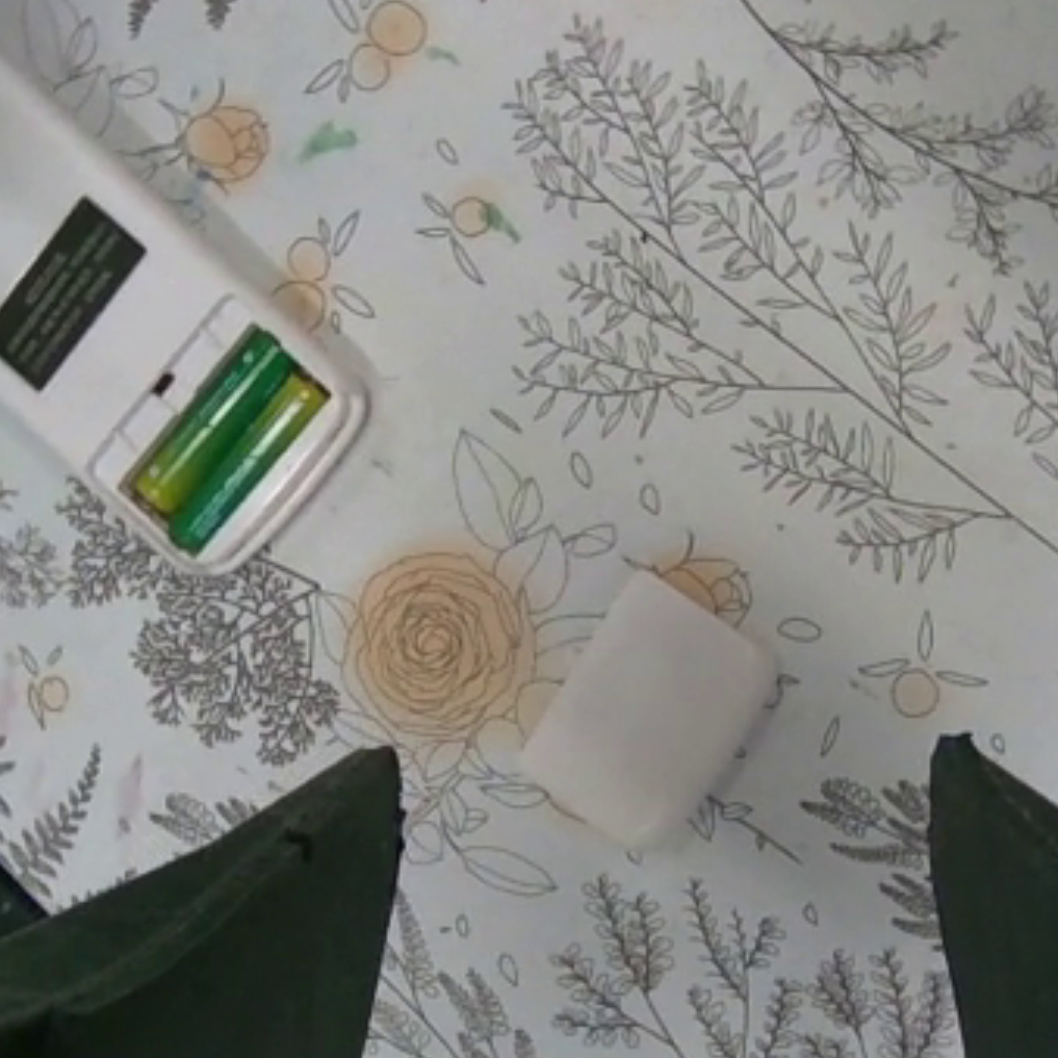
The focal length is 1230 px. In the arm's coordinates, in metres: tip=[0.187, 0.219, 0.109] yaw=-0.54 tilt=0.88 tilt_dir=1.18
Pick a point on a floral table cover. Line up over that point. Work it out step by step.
Floral table cover: pixel (969, 260)
Where the gripper would land: (751, 713)
Offset right in the picture ≈ 0.041 m
Offset up in the picture ≈ 0.087 m
Picture right, in the arm's axes = (cos(yaw), sin(yaw)) = (cos(-0.54), sin(-0.54)) = (0.858, -0.514)
Picture up, in the arm's axes = (-sin(yaw), cos(yaw)) = (0.514, 0.858)
Move = offset right · picture right + offset up · picture up = 0.041 · (0.858, -0.514) + 0.087 · (0.514, 0.858) = (0.080, 0.054) m
Goal = tip + move = (0.187, 0.219) + (0.080, 0.054) = (0.267, 0.273) m
Length of the move = √(0.080² + 0.054²) = 0.097 m
Lined up already (within 0.02 m)? 0.097 ≥ 0.02, so no
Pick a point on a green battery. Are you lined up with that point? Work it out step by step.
Green battery: pixel (294, 401)
Where the gripper would land: (751, 713)
Offset right in the picture ≈ -0.090 m
Offset up in the picture ≈ 0.061 m
Picture right, in the arm's axes = (cos(yaw), sin(yaw)) = (cos(-0.54), sin(-0.54)) = (0.858, -0.514)
Picture up, in the arm's axes = (-sin(yaw), cos(yaw)) = (0.514, 0.858)
Move = offset right · picture right + offset up · picture up = -0.090 · (0.858, -0.514) + 0.061 · (0.514, 0.858) = (-0.046, 0.099) m
Goal = tip + move = (0.187, 0.219) + (-0.046, 0.099) = (0.141, 0.318) m
Length of the move = √((-0.046)² + 0.099²) = 0.109 m
Lined up (within 0.02 m)? 0.109 ≥ 0.02, so no
